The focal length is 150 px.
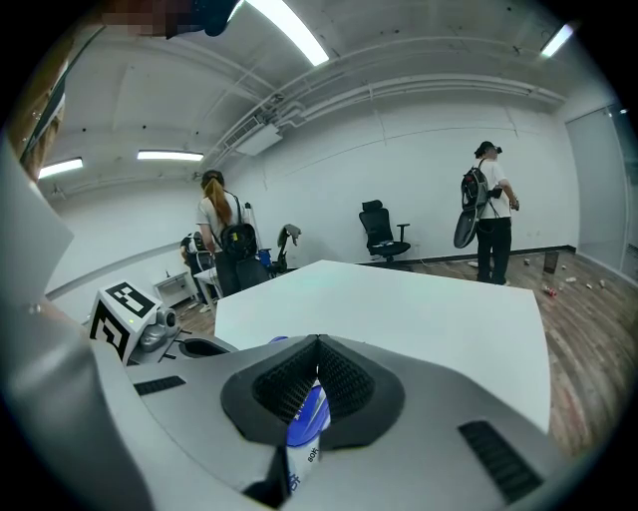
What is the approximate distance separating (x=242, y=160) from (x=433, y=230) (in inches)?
165.25

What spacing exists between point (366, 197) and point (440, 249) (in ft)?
4.824

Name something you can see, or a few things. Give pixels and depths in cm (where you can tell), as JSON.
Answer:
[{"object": "office chair", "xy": [384, 231], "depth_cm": 221.7}, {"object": "pack", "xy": [306, 431]}]

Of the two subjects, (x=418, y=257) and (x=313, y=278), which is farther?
(x=418, y=257)

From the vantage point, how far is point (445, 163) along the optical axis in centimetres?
160.7

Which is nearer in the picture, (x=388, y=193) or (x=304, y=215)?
(x=388, y=193)

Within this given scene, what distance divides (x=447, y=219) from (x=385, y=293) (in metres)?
2.399

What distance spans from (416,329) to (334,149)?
2786 mm

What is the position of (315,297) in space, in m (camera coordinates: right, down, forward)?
(-0.014, 0.122, 0.471)

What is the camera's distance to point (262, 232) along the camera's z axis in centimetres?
335.1

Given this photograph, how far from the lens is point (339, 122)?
1996 mm

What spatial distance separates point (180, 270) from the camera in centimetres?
264.3

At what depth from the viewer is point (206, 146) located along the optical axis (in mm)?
2191

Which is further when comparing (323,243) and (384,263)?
(323,243)

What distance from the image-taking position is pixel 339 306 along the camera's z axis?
39.6cm

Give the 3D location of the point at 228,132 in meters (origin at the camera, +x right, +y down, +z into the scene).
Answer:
(-1.458, -2.042, 1.758)

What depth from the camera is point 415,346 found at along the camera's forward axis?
0.213m

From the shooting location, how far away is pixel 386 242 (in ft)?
7.302
